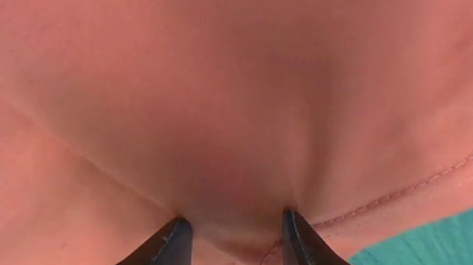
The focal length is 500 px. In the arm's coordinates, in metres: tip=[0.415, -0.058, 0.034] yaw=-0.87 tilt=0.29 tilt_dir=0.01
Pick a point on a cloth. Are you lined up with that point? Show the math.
Cloth: at (163, 6)
Spot straight below the gripper: (235, 223)
Offset right in the image ≈ -0.014 m
Offset up in the image ≈ 0.068 m
Image right, in the arm's axes = (cos(yaw), sin(yaw)) = (cos(-0.87), sin(-0.87)) = (0.645, -0.764)
Image up, in the arm's axes = (-sin(yaw), cos(yaw)) = (0.764, 0.645)
Move = offset right × image right + offset up × image up = -0.014 × (0.645, -0.764) + 0.068 × (0.764, 0.645) = (0.043, 0.055) m
Goal = tip + move = (0.415, -0.058) + (0.043, 0.055) = (0.458, -0.003) m
Distance to move = √(0.043² + 0.055²) = 0.070 m
Lined up (within 0.02 m)? 0.070 ≥ 0.02, so no
